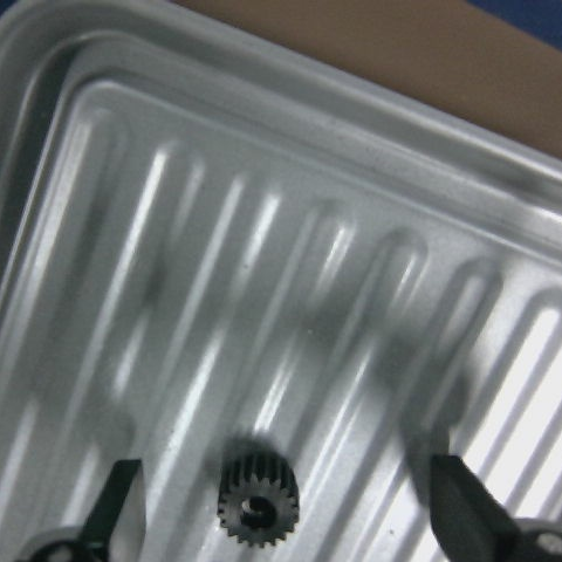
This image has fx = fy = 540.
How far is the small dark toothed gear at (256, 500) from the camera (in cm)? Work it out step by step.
Physical size: about 2.0 cm
Edges: (219, 500), (297, 500)
Apparent size = 297 - 219 = 78 px
Depth = focal length * physical size / apparent size = 540 * 2.0 / 78 = 13.8 cm
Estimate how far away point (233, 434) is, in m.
0.148
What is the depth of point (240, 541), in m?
0.138
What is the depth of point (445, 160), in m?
0.132
